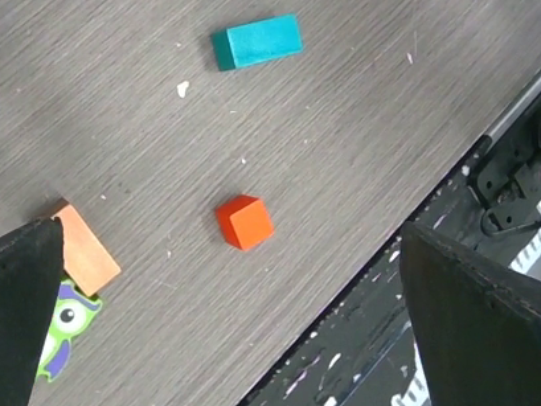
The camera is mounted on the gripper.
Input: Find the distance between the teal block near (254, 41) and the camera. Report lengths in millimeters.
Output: Looks like 345 mm.
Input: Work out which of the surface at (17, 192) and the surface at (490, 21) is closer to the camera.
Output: The surface at (17, 192) is the nearer one.
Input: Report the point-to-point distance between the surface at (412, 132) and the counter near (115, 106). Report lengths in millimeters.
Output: Straight line: 231 mm.
